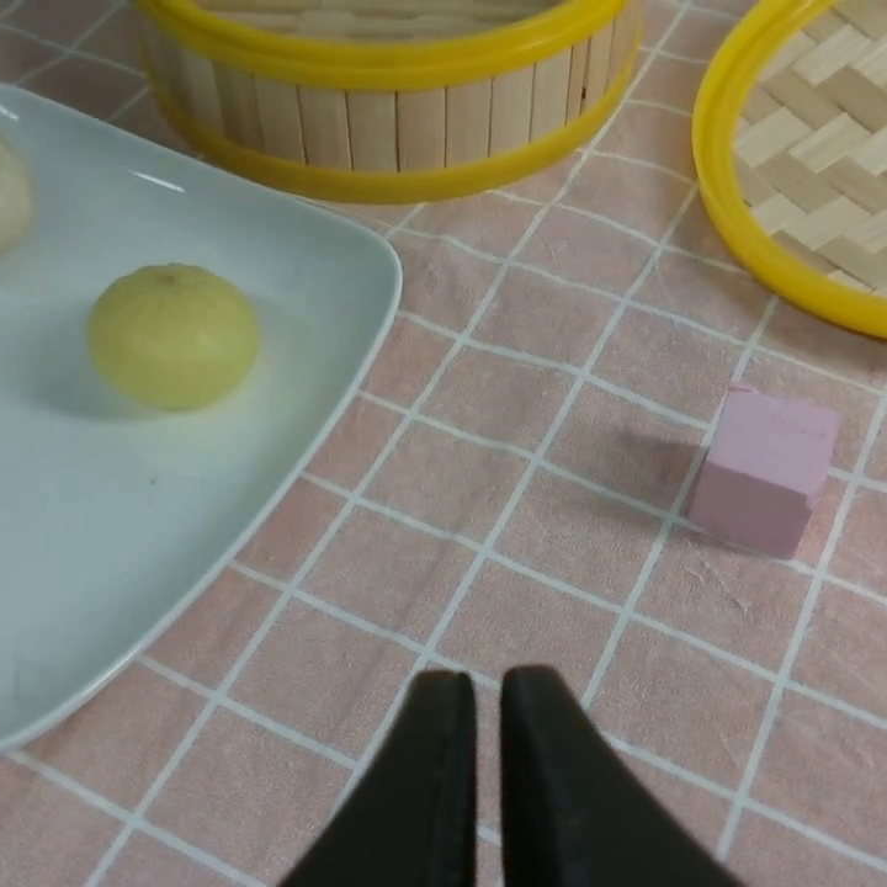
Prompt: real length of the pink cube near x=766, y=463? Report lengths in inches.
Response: About 1.9 inches, I think.

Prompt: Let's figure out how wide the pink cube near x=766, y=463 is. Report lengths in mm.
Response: About 34 millimetres.

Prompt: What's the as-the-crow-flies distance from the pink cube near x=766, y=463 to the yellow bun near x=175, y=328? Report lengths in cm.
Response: Around 18.7 centimetres, point to point.

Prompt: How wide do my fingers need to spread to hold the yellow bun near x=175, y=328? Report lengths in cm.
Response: I'd say 5.2 centimetres.

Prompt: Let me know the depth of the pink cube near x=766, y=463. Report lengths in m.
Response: It's 0.331 metres away.

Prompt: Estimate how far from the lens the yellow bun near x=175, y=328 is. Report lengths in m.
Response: About 0.355 metres.

